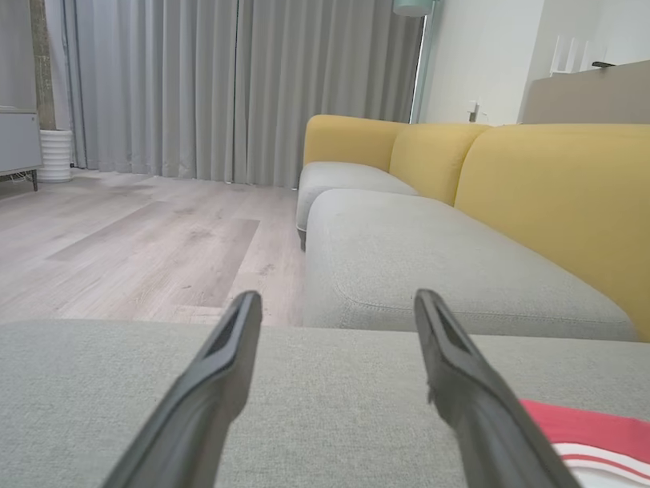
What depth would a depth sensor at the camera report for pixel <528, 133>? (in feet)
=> 4
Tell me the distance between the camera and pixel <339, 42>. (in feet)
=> 11
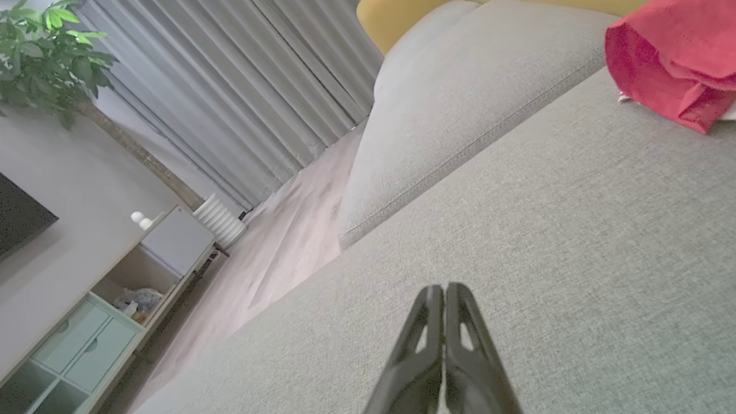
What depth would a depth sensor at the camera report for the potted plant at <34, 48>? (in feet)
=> 10
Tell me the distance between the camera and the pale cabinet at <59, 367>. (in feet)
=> 6
